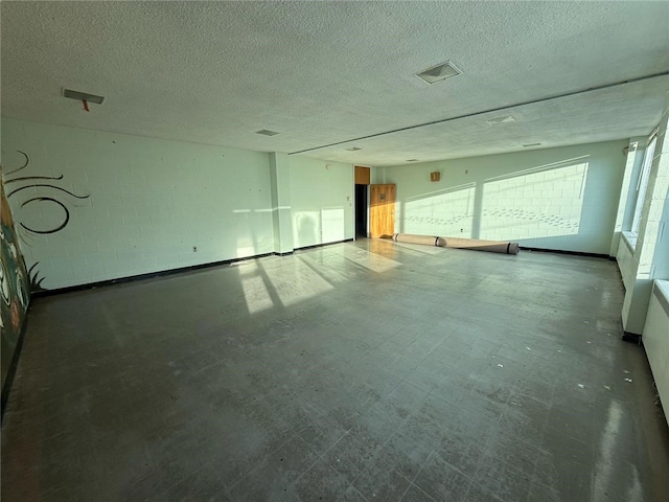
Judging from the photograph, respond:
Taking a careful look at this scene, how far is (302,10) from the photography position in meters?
1.60

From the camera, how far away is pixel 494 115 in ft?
12.1

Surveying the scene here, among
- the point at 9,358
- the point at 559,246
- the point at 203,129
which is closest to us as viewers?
the point at 9,358

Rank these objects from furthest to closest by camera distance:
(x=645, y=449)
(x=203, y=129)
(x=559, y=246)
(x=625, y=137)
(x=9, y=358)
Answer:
(x=559, y=246)
(x=625, y=137)
(x=203, y=129)
(x=9, y=358)
(x=645, y=449)

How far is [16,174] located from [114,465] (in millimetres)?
4499

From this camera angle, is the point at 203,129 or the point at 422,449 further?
the point at 203,129

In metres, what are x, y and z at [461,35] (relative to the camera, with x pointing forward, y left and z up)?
(1.86, -0.86, 1.46)

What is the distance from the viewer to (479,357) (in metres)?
2.44

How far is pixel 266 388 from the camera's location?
209 cm

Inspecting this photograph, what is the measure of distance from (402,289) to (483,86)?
2.73m

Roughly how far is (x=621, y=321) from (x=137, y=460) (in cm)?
450

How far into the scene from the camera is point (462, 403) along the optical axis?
1.90 m

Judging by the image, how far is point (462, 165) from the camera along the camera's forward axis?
7727mm

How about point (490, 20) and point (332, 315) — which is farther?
point (332, 315)

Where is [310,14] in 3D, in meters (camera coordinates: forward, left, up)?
(1.63, 0.14, 1.41)

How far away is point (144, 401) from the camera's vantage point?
197cm

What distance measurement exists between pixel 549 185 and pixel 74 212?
9369mm

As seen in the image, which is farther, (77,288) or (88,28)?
(77,288)

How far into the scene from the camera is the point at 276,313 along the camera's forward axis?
345 centimetres

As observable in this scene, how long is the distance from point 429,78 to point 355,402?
111 inches

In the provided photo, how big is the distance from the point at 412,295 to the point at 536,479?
2646 millimetres

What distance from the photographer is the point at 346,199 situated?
873cm

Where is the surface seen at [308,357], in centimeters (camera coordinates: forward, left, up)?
(248, 23, -96)
